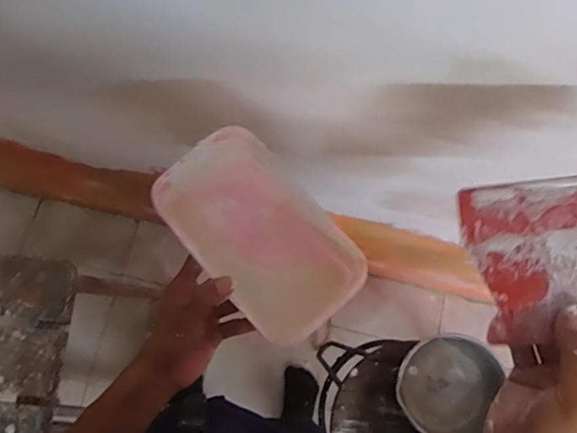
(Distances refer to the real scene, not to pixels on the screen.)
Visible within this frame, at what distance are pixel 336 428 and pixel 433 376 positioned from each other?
20.0 cm

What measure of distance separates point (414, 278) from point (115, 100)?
88.7 cm

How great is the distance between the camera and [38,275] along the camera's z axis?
28.91 inches

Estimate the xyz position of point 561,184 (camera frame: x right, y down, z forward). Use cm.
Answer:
(17.6, -2.1, 32.8)

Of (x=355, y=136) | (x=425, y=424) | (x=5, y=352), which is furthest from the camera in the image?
(x=425, y=424)

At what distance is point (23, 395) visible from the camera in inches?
27.89

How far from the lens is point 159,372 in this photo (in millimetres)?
438

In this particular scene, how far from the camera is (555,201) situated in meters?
0.329

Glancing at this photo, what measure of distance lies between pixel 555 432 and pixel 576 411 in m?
0.018

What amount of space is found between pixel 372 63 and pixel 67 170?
1.216 m

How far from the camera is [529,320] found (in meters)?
0.332

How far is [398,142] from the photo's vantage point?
0.550 m

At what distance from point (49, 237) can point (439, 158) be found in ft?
4.109

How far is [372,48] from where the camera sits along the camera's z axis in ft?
1.301

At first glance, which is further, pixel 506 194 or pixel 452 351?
pixel 452 351

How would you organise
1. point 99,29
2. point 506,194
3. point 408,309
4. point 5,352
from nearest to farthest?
point 506,194 < point 99,29 < point 5,352 < point 408,309

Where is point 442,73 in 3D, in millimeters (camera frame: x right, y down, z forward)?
(121, -112, 397)

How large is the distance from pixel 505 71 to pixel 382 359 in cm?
68.0

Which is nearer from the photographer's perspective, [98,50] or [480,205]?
[480,205]

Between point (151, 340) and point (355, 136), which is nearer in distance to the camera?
point (151, 340)

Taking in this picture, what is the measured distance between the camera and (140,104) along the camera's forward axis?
26.00 inches

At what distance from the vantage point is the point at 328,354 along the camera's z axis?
136.6 centimetres

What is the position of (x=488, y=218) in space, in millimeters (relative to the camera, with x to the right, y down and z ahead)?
(134, 2, 340)
